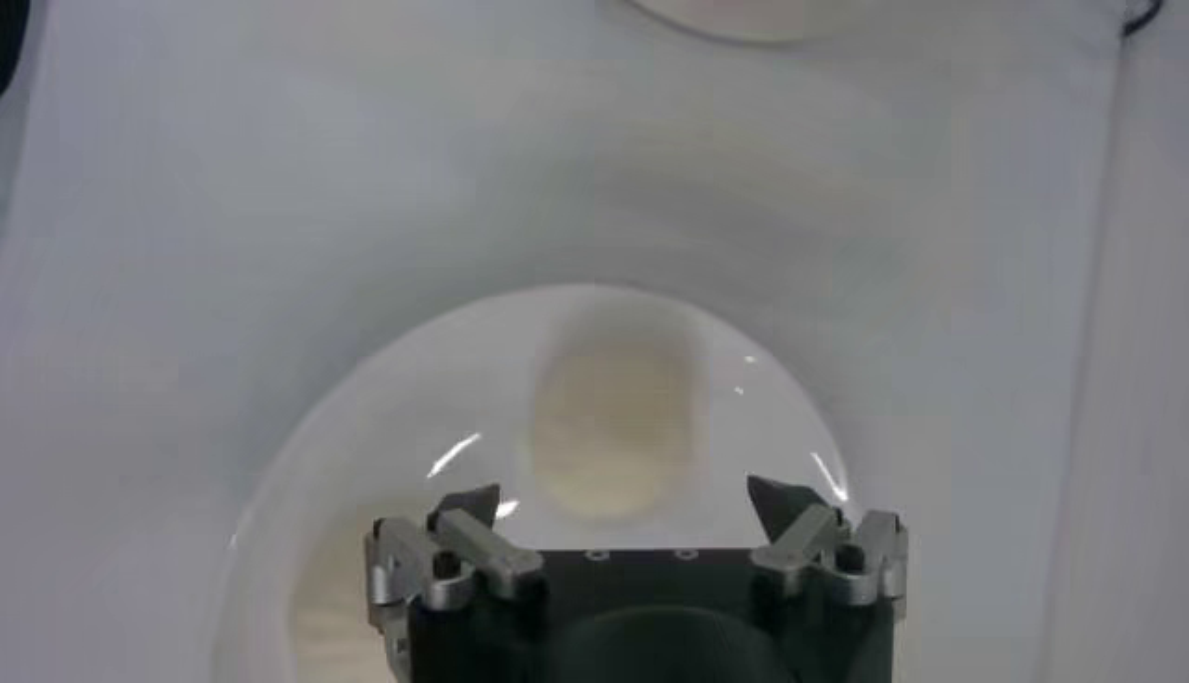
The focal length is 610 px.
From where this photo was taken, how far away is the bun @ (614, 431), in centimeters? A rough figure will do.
It's 31cm away.
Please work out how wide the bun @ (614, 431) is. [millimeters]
It measures about 83mm.
